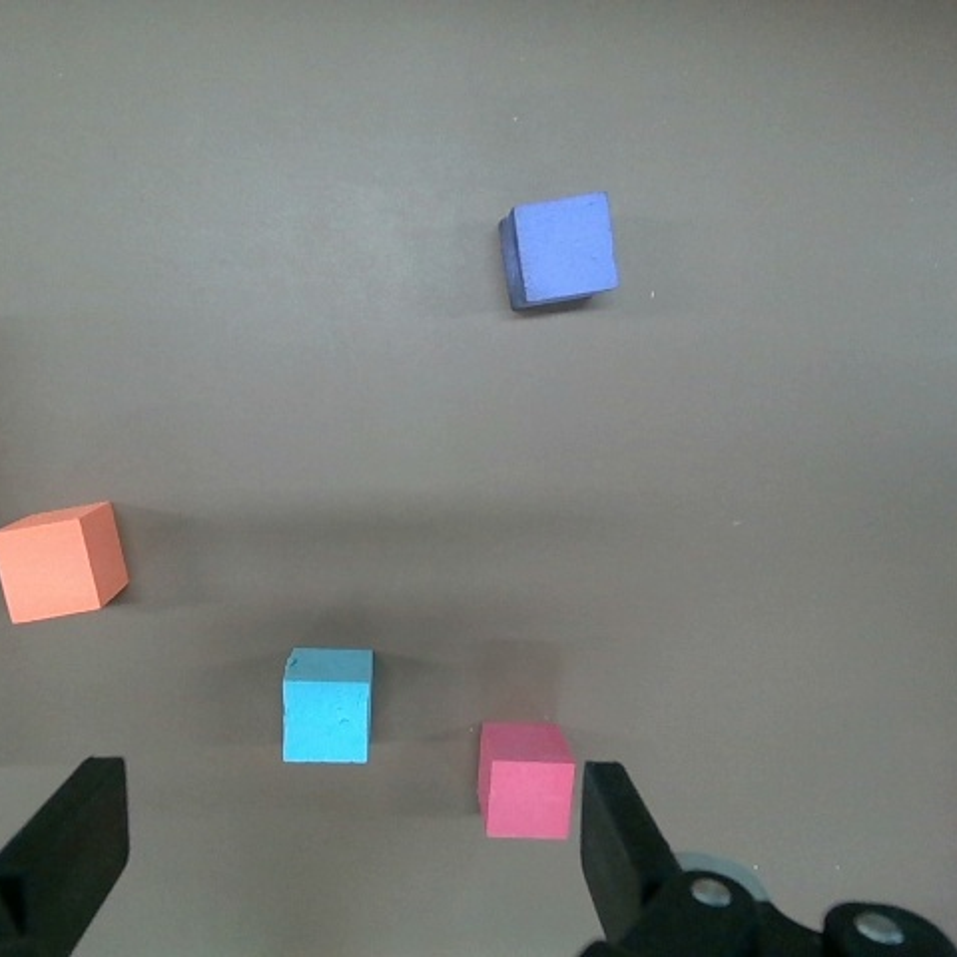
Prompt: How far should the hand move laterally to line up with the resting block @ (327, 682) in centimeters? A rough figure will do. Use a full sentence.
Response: Measured left/right from the fingertips, the resting block @ (327, 682) sits 4 cm left.

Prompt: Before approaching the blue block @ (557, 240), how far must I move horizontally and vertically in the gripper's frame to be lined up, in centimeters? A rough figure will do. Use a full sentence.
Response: The sideways and vertical offset from the gripper's axis to the blue block @ (557, 240) is 10 cm right and 19 cm up.

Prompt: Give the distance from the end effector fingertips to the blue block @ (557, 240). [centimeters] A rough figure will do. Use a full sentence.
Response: The gap from the gripper tips to the blue block @ (557, 240) is around 39 cm.

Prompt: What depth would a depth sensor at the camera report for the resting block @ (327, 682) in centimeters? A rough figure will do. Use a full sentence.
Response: The image puts the resting block @ (327, 682) at a depth of 51 cm.

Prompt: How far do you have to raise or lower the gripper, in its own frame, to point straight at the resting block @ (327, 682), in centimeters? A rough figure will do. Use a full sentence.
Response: The TCP, moving up or down in the gripper's frame to center on the resting block @ (327, 682), needs to go 10 cm down.

